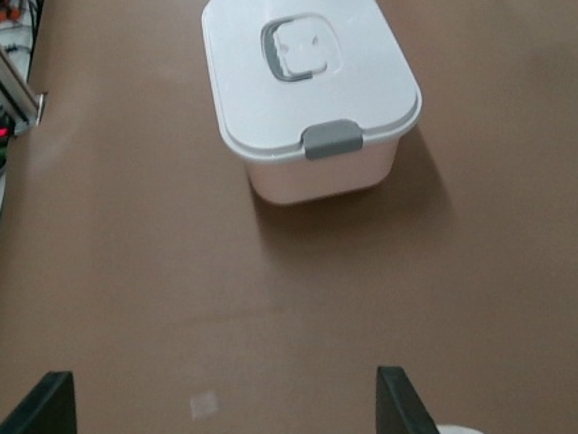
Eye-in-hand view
between the surface at (67, 161) and the surface at (98, 381) which is further from camera
[1] the surface at (67, 161)
[2] the surface at (98, 381)
=> 1
Given 1m, is the surface at (385, 100) nearer the camera than that?
[1] No
[2] Yes
=> 2
The surface at (139, 217) closer than 1.3m to the lens?
[1] Yes
[2] No
=> 1
Compare the depth of the surface at (508, 118) and the surface at (75, 21); which is closer to the camera?
[1] the surface at (75, 21)
[2] the surface at (508, 118)
=> 2
Give me the depth of the surface at (544, 158).
[1] 1.253m
[2] 0.402m
[3] 0.710m
[4] 2.212m
=> 3
Give me the direct distance from the surface at (98, 381) to the surface at (508, 118).
[1] 0.657m
[2] 0.365m
=> 1
